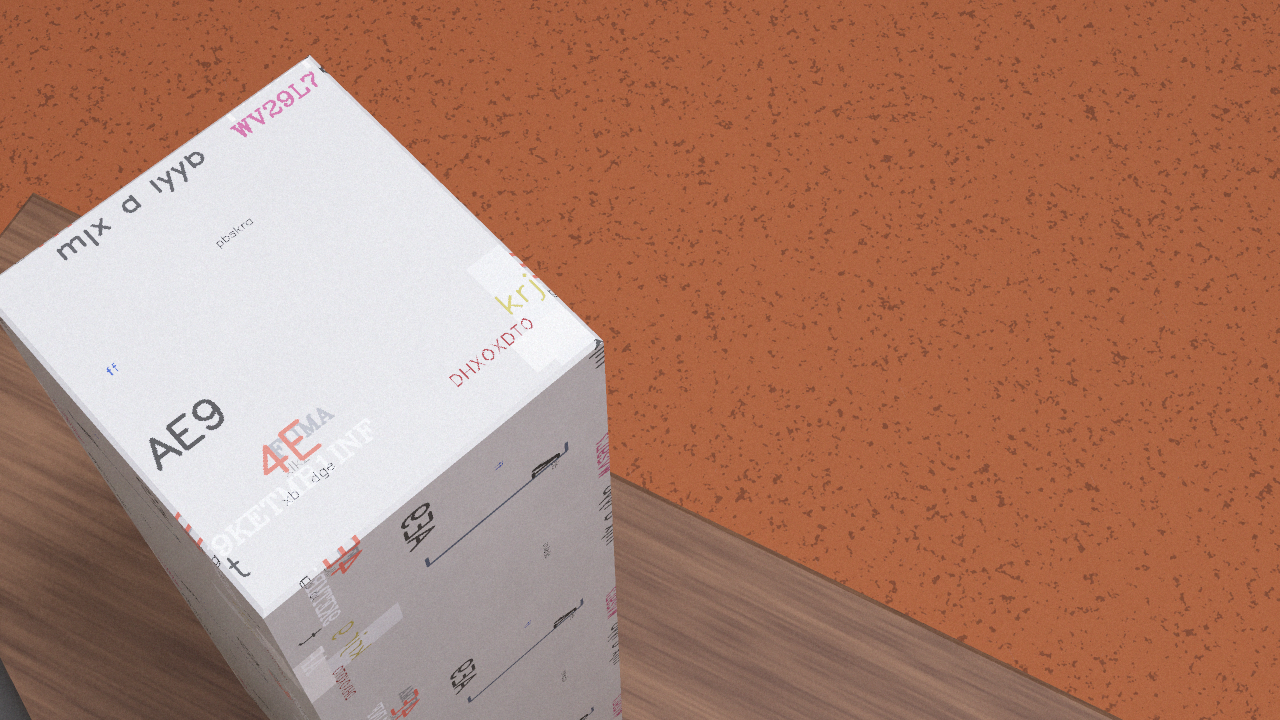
How far does pixel (x=383, y=711) sit from pixel (x=756, y=577)? [cm] No need to be exact.
Answer: 18
What's the distance from my viewpoint to pixel (x=531, y=416)? [cm] No need to be exact.
Answer: 28
I'd like the distance from the camera to pixel (x=763, y=485). [cm] No need to be exact.
Answer: 145
What's the camera depth reading for pixel (x=922, y=171)? [cm] No need to be exact.
Answer: 158
